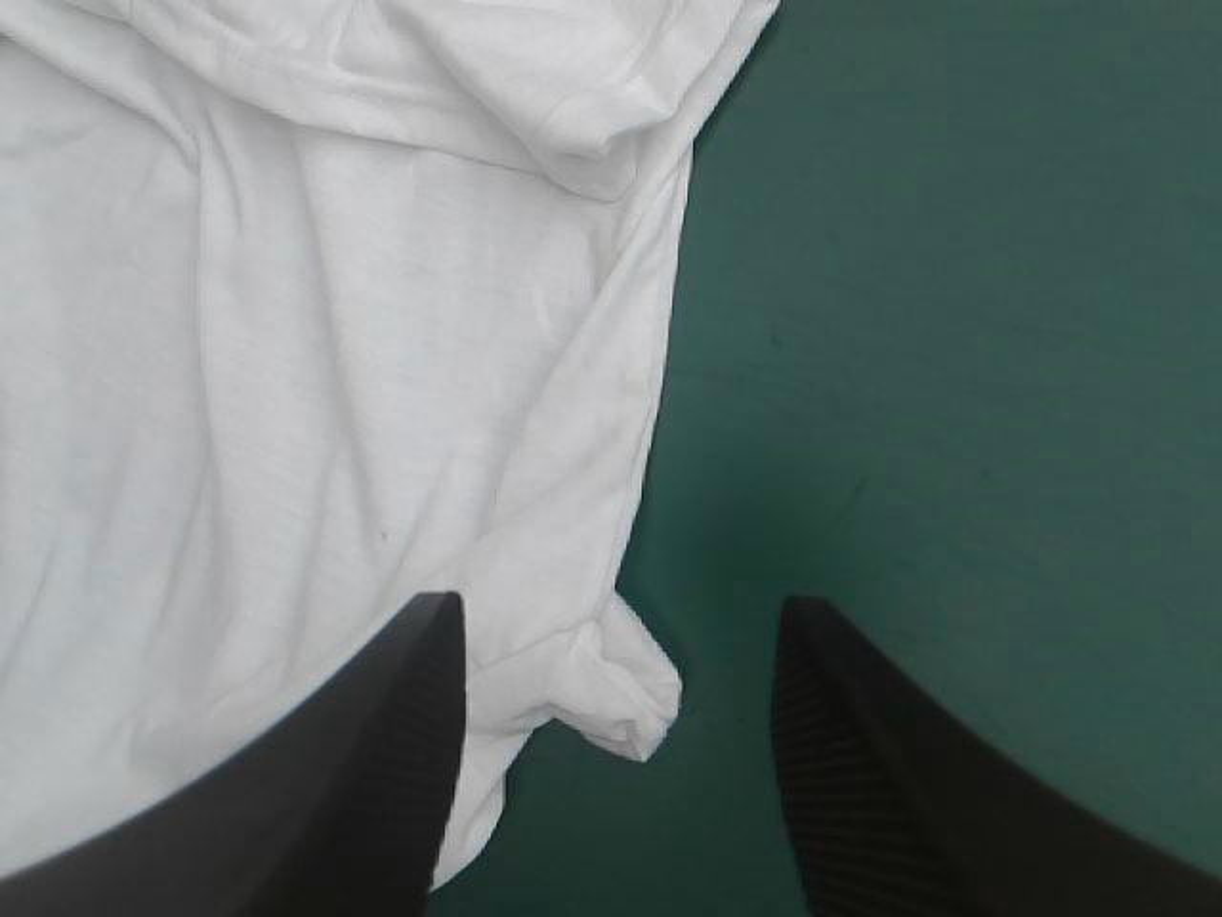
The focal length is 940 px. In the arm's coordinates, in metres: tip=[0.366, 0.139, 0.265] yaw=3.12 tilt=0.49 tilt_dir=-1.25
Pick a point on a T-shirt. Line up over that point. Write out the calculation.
T-shirt: pixel (308, 383)
Spot straight below the gripper: (706, 570)
Offset right in the image: about -0.134 m
Offset up in the image: about 0.058 m
Image right, in the arm's axes = (cos(yaw), sin(yaw)) = (cos(3.12), sin(3.12)) = (-1.000, 0.022)
Image up, in the arm's axes = (-sin(yaw), cos(yaw)) = (-0.022, -1.000)
Move = offset right * image right + offset up * image up = -0.134 * (-1.000, 0.022) + 0.058 * (-0.022, -1.000) = (0.133, -0.061) m
New position = tip + move = (0.366, 0.139) + (0.133, -0.061) = (0.499, 0.078) m
Length of the move = sqrt(0.133^2 + (-0.061)^2) = 0.146 m
Lined up before moving (within 0.02 m)? 0.146 >= 0.02, so no
